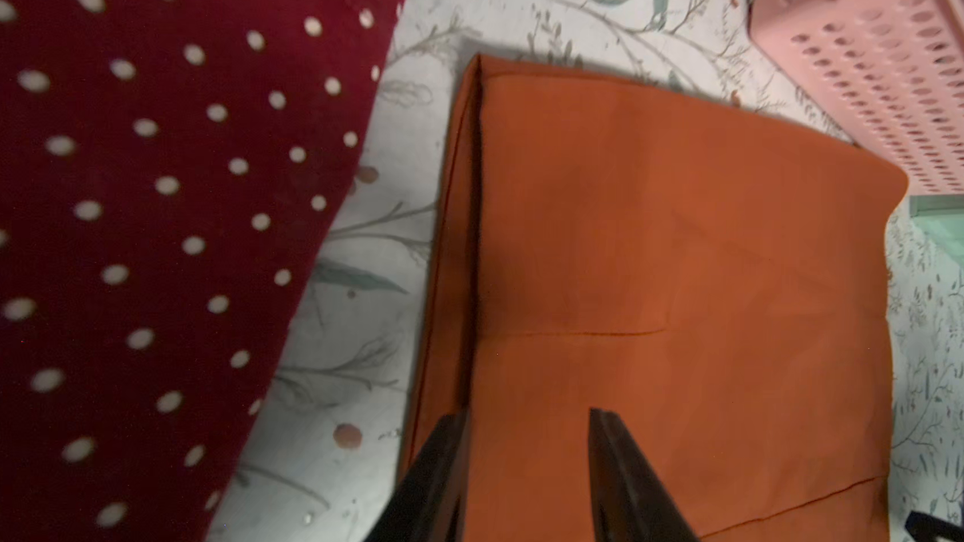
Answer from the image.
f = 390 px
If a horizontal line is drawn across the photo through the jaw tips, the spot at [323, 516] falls below it.
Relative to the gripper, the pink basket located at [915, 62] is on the right.
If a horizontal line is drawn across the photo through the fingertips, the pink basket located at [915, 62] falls above it.
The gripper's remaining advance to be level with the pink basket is 6in.
